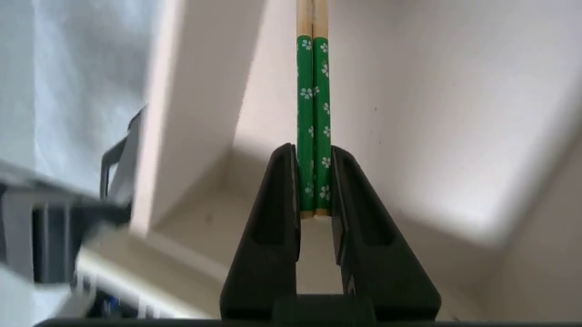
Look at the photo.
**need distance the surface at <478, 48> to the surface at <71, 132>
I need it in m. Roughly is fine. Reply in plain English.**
The direct distance between the surface at <478, 48> and the surface at <71, 132> works out to 1.14m.

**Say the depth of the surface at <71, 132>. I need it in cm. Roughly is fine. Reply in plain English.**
The surface at <71, 132> is at a depth of 97cm.

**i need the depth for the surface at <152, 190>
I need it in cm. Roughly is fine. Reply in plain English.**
The distance between the lens and the surface at <152, 190> is 25cm.

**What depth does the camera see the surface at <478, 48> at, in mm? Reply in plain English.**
The camera is separated from the surface at <478, 48> by 256mm.

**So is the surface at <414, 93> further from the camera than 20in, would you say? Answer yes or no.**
no

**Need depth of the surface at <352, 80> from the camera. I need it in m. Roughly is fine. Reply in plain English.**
Seen from the camera, the surface at <352, 80> lies at a depth of 0.30m.

